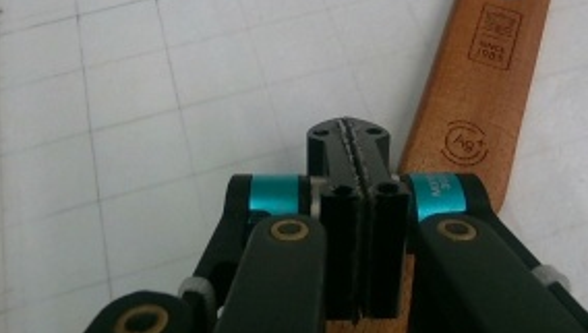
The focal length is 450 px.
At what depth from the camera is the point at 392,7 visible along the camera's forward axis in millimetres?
128

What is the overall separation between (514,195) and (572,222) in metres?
0.014

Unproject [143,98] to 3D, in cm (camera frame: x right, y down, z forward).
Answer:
(-4.0, -1.8, 11.9)

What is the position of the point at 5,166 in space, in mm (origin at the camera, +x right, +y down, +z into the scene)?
(-73, 0, 114)

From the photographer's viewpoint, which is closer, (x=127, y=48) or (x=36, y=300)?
(x=36, y=300)

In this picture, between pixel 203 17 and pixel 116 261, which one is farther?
pixel 203 17

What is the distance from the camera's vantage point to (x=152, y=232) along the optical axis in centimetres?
10.6

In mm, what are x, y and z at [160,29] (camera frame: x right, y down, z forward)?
(-38, -39, 127)

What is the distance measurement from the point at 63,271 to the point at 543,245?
0.109m

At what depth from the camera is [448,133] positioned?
109 mm

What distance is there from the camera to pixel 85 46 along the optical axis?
125mm

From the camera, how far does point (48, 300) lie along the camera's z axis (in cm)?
10.1

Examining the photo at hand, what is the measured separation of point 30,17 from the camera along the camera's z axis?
0.129 m

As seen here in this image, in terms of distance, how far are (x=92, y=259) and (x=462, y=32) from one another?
0.357 feet

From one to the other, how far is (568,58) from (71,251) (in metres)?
0.136

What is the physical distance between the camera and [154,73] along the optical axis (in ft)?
0.400

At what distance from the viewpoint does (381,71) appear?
12.0cm

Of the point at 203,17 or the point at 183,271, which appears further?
the point at 203,17

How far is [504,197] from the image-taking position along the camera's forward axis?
105 millimetres

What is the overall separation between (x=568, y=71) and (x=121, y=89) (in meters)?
0.121

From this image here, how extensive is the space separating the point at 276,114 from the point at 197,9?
0.042 meters
